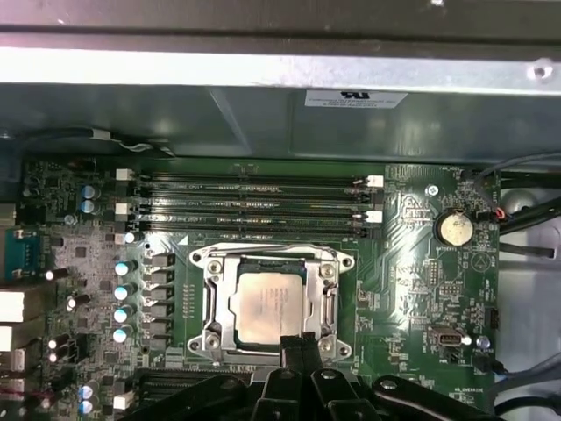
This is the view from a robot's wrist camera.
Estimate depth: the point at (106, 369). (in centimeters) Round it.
22 cm
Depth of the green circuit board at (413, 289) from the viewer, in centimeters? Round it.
22 cm
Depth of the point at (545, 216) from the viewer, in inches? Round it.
9 in
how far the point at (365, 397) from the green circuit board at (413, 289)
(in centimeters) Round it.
13 cm
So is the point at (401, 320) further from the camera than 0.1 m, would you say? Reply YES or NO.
YES
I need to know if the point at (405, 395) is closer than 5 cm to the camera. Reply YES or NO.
NO
